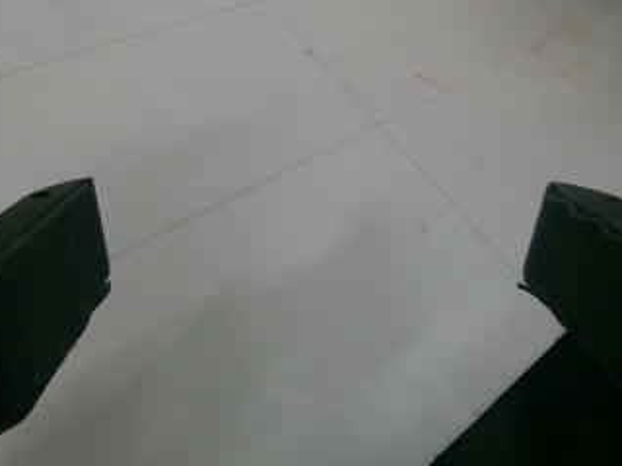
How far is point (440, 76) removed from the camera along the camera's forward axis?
210 mm

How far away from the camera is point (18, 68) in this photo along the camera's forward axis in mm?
162

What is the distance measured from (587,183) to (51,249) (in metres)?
0.21

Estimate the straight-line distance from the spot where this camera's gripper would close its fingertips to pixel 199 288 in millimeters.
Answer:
52

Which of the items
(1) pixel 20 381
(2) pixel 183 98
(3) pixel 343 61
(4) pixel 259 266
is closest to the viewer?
(1) pixel 20 381

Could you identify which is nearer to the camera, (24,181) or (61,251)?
(61,251)

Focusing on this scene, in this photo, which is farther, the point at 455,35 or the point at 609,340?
the point at 455,35

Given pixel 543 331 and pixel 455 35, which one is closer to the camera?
pixel 543 331

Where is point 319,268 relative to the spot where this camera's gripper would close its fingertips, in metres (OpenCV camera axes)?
(0.004, 0.017, 0.042)

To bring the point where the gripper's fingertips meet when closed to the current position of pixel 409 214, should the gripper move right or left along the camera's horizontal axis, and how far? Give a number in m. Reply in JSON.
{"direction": "right", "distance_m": 0.039}

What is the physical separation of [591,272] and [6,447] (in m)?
0.14

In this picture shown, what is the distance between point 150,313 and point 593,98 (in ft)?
0.79

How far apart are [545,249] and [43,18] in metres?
0.21

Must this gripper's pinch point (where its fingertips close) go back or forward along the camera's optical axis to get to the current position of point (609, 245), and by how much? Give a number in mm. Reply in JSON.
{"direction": "back", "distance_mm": 39}

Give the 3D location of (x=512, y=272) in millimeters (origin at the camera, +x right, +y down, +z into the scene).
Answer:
(77, 15, 165)

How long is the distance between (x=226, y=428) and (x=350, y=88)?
0.15 meters

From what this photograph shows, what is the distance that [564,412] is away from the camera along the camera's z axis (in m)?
0.14

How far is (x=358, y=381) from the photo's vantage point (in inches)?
5.27

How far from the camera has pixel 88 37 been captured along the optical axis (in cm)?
17.7

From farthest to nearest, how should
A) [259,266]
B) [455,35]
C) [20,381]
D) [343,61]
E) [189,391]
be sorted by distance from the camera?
[455,35] → [343,61] → [259,266] → [189,391] → [20,381]

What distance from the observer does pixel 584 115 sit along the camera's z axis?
0.22 metres

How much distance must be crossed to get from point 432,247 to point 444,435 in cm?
6.5

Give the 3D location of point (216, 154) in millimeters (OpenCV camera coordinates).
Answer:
(-37, -31, 163)

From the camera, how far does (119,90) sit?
16.8 cm

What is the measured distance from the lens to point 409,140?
0.610ft

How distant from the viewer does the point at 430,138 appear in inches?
7.46

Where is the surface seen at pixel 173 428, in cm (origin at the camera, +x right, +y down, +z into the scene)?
(-3.9, 5.5, 11.7)
